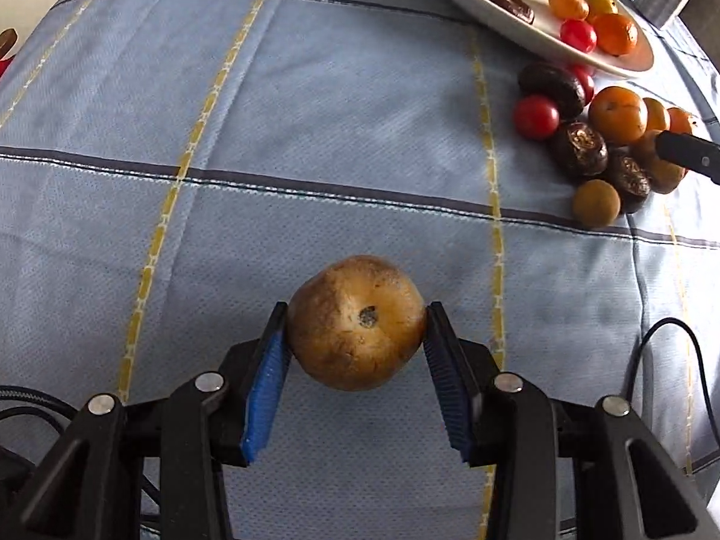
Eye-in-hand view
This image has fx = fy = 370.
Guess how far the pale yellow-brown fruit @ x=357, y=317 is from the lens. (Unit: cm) The depth is 10.4 cm.
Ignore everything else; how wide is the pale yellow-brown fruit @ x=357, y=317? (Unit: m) roughly 0.043 m
